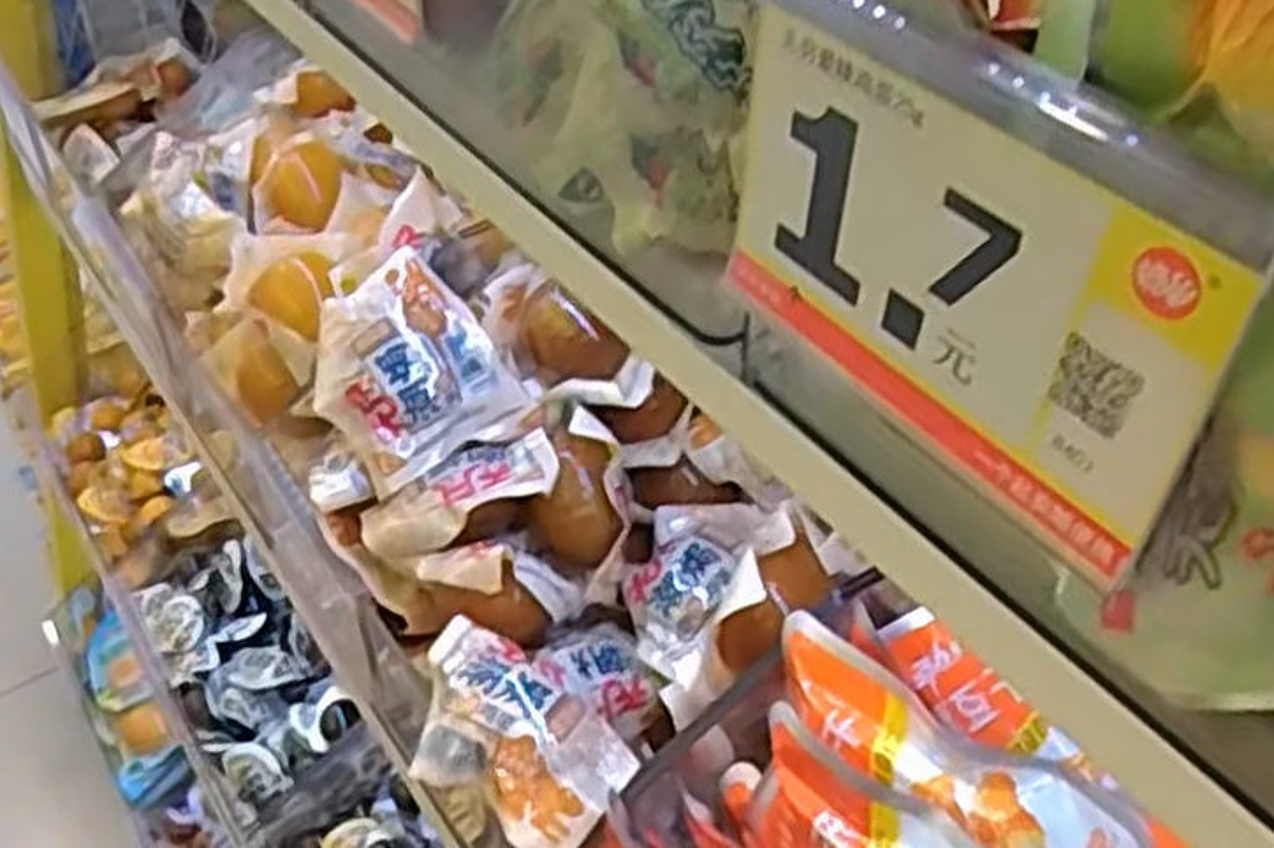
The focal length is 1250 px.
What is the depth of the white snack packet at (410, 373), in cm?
43.9
